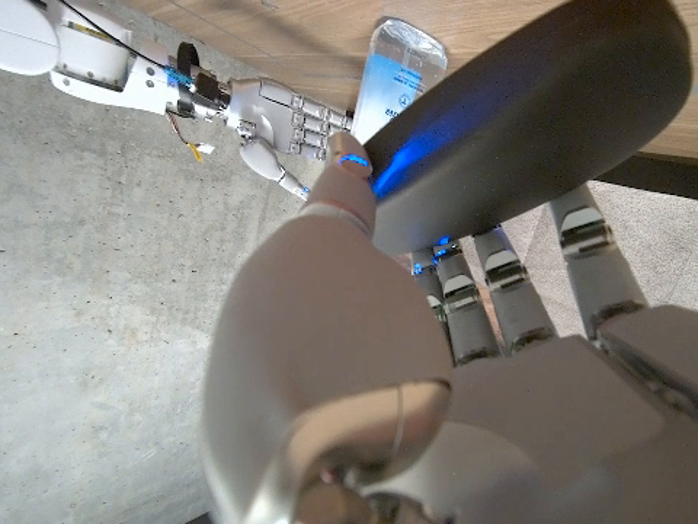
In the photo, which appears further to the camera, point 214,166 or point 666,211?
point 214,166

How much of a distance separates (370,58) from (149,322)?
929mm

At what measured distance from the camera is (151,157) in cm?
88.3

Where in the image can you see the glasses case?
(530, 117)

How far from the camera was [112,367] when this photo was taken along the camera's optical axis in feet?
3.226

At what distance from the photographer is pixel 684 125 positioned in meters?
0.338

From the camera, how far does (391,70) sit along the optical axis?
0.381 meters

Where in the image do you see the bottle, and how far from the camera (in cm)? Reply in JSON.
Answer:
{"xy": [400, 67], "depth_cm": 38.0}

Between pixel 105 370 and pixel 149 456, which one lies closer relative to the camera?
pixel 105 370

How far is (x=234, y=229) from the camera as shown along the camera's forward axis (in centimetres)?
106.3

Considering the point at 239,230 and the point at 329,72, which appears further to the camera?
the point at 239,230

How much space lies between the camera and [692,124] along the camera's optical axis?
32.8cm

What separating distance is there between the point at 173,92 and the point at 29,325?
0.724m

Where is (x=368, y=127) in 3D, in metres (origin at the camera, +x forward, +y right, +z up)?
(0.393, 0.026, 0.147)

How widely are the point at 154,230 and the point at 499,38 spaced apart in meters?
0.911

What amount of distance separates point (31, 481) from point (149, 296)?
1.730 feet

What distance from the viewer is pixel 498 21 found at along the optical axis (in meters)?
0.294

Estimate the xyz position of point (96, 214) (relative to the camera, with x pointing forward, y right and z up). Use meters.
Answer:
(0.855, -0.582, 0.099)

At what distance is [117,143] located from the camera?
83.6 centimetres
